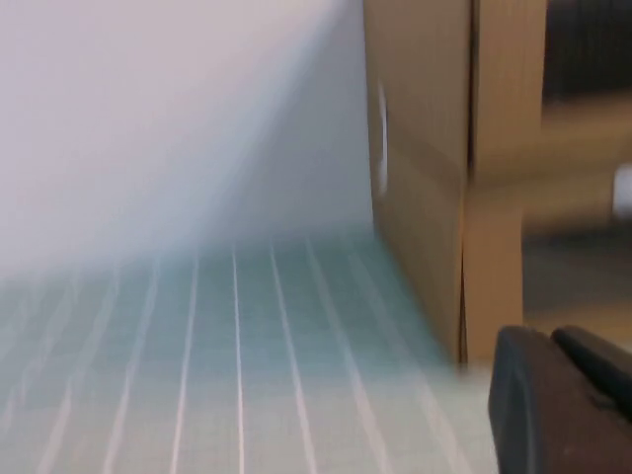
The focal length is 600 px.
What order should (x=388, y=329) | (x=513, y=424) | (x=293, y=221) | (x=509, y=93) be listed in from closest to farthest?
(x=513, y=424), (x=509, y=93), (x=388, y=329), (x=293, y=221)

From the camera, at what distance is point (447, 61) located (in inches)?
15.68

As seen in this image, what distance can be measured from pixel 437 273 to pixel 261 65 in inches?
12.46

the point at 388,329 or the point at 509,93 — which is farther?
the point at 388,329

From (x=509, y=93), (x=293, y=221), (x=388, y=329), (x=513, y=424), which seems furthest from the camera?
(x=293, y=221)

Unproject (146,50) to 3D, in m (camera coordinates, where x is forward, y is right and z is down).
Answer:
(0.626, -0.169, -0.202)

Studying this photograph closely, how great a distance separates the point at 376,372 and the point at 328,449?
0.093 m

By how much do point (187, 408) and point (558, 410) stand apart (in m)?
0.388

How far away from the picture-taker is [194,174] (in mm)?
679

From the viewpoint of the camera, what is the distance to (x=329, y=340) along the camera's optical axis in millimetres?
510

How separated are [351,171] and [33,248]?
0.374 metres

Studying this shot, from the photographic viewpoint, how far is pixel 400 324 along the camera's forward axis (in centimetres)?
52.6

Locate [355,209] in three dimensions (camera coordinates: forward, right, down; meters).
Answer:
(0.718, 0.054, -0.042)

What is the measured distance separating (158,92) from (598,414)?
0.625 m

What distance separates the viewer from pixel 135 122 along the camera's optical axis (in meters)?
0.651

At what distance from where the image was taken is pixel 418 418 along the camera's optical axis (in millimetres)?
404

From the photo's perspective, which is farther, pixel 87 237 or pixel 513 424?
pixel 87 237

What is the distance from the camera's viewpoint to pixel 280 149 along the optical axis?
2.238 ft

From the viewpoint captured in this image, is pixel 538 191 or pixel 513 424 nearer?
pixel 513 424

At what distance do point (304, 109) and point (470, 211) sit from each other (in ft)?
1.040

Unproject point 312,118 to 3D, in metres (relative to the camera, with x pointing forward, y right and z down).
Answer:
(0.674, 0.003, -0.143)

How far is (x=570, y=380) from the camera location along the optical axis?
0.089m

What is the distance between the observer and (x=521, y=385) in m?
0.089
